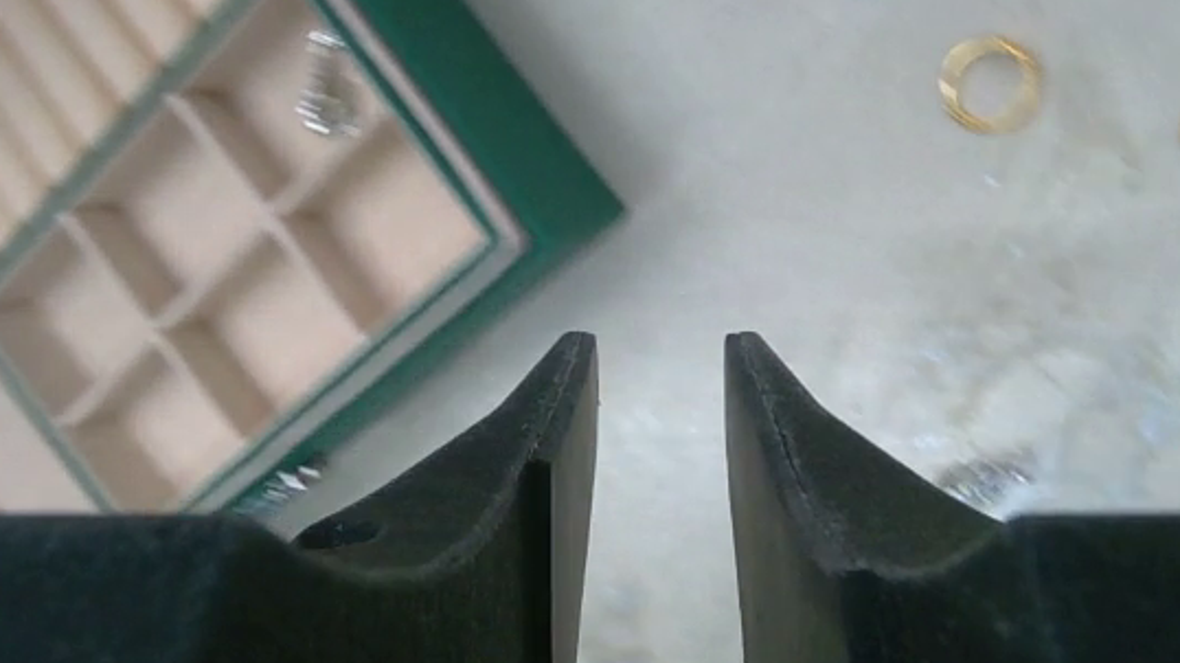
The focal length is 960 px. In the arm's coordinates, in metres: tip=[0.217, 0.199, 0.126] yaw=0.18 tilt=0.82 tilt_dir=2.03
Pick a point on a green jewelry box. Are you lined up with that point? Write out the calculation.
Green jewelry box: pixel (176, 178)
Spot straight below the gripper: (783, 264)
Error right in the image ~ -0.157 m
Error up in the image ~ 0.024 m
Image right, in the arm's axes = (cos(yaw), sin(yaw)) = (cos(0.18), sin(0.18)) = (0.984, 0.179)
Image up, in the arm's axes = (-sin(yaw), cos(yaw)) = (-0.179, 0.984)
Move = error right * image right + error up * image up = -0.157 * (0.984, 0.179) + 0.024 * (-0.179, 0.984) = (-0.159, -0.004) m
Goal = tip + move = (0.217, 0.199) + (-0.159, -0.004) = (0.058, 0.195) m
Length of the move = sqrt((-0.159)**2 + (-0.004)**2) = 0.159 m
Lined up (within 0.02 m)? 0.159 >= 0.02, so no
